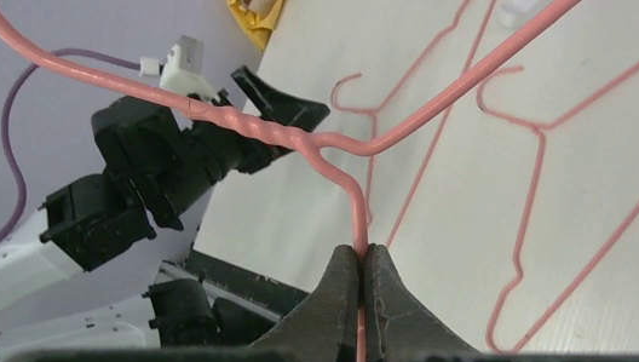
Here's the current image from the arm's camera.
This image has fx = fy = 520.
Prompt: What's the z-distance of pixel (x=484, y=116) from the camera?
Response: It's about 0.568 meters away.

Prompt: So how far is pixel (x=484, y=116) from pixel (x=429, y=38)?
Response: ~0.162 meters

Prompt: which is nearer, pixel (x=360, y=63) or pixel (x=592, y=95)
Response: Closer: pixel (x=592, y=95)

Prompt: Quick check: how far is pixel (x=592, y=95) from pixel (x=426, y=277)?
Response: I get 0.249 meters.

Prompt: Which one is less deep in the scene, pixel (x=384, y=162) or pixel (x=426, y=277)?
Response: Pixel (x=426, y=277), I think.

